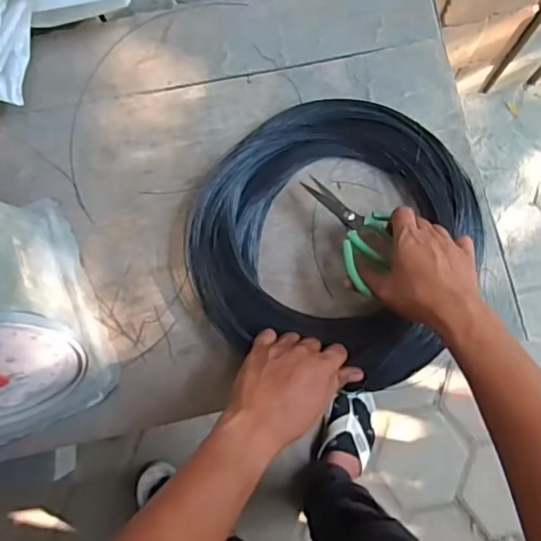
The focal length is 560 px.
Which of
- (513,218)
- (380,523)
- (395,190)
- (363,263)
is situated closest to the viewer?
(363,263)

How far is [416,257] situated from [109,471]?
43.41 inches

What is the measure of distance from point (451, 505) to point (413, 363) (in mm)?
839

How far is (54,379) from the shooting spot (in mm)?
655

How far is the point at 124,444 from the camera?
4.573ft

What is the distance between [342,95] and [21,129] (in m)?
0.408

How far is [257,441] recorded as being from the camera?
0.511 metres

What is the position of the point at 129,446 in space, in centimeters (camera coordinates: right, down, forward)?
(-31.2, 39.1, 139.3)

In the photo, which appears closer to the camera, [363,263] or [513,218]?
[363,263]

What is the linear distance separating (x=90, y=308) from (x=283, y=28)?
422mm

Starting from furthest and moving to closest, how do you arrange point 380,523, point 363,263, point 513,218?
point 513,218 → point 380,523 → point 363,263

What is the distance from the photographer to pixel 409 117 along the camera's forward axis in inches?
26.92

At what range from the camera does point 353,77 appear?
700mm

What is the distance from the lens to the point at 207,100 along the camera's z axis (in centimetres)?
71.3

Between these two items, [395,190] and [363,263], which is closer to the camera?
[363,263]

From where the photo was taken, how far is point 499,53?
1.127 meters

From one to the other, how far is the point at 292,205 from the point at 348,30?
0.806 ft

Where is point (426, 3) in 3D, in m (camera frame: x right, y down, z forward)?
(0.205, -0.350, 0.684)

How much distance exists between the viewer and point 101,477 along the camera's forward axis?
4.572 ft

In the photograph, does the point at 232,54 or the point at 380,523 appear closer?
the point at 232,54

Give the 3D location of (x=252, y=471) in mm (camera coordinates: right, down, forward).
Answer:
(-12, 162, 496)

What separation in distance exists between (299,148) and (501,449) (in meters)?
0.401

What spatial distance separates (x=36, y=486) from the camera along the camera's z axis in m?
1.376
